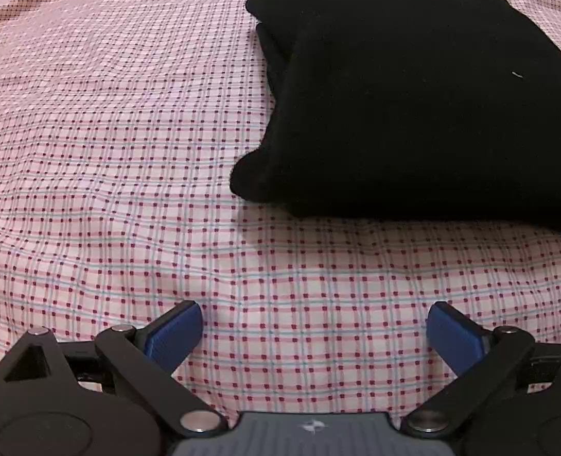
| the checked bedspread at [84, 125] distance to camera | 22.0cm |
| d_depth(point [355, 33], the black garment at [424, 110]) | 2.9cm |
| point [172, 357] distance from viewpoint | 11.5cm |
| sensor-to-point [139, 37] distance | 28.6cm |
| range to point [354, 294] | 16.5cm |
| depth to point [338, 359] | 15.2cm |
| point [420, 30] camera depth | 19.8cm |
| point [446, 29] distance to camera | 19.9cm |
